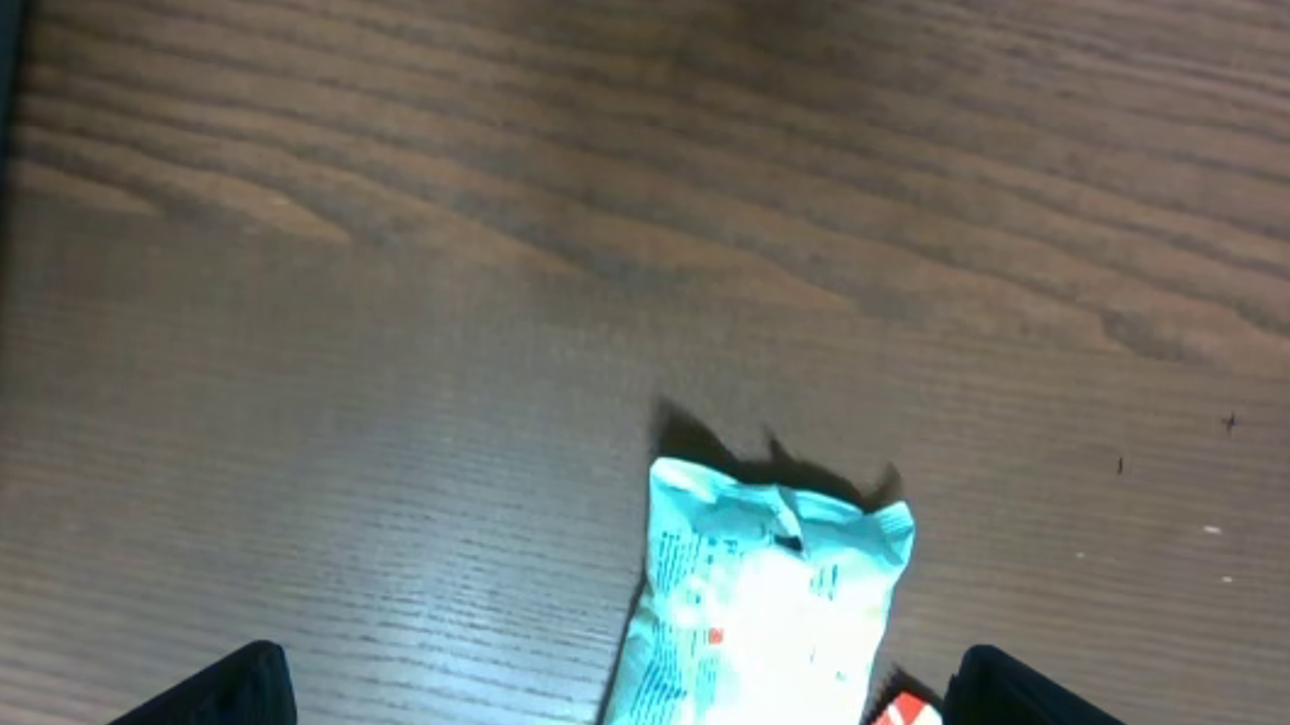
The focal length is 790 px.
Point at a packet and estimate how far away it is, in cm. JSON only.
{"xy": [772, 563], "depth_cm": 23.1}
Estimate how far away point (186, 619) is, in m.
0.257
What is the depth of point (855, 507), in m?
0.256
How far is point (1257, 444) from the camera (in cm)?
25.7
